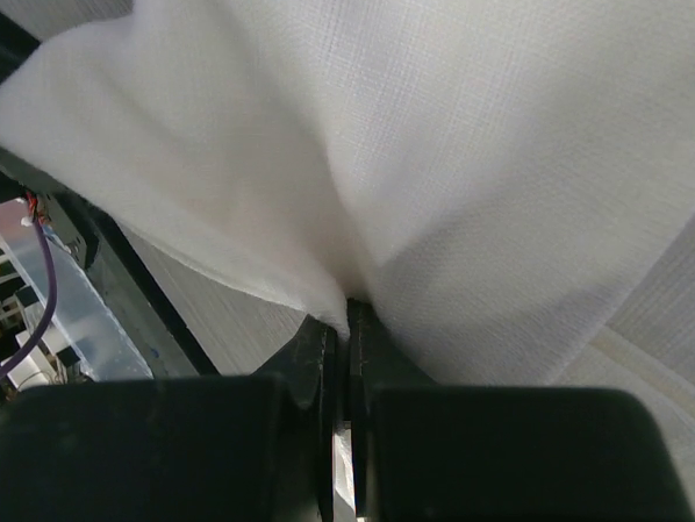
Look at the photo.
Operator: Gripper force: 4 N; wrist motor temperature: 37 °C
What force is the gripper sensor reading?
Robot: 4 N
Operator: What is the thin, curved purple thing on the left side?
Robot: It looks like a purple cable or wire.
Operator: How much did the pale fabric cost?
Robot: Can't tell from a photo.
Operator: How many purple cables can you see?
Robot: There is one purple cable.
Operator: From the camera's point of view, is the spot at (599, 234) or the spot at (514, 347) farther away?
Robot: The farther one is the spot at (514, 347).
